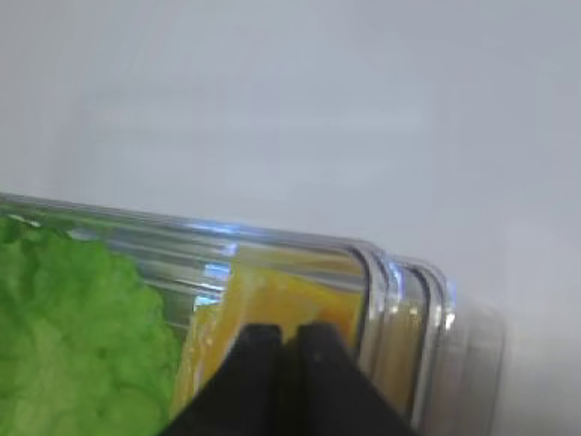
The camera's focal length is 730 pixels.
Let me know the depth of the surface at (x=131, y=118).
Approximately 315 mm.

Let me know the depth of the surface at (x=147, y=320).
Approximately 235 mm.

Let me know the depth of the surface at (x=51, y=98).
Approximately 358 mm.

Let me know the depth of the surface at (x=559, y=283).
Approximately 187 mm.

